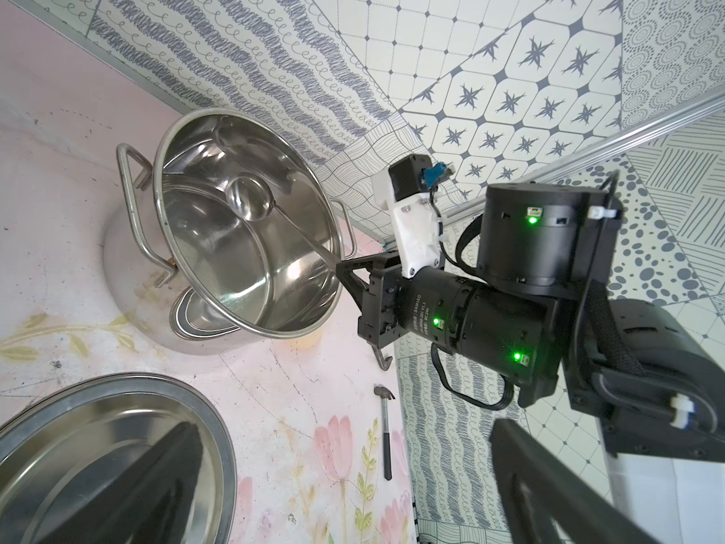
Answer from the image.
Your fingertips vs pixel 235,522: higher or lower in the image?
higher
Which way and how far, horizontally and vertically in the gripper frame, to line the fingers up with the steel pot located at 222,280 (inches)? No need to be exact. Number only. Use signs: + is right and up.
(-8, -6)
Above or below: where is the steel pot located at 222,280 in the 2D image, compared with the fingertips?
above
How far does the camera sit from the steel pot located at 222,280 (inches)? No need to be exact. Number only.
19
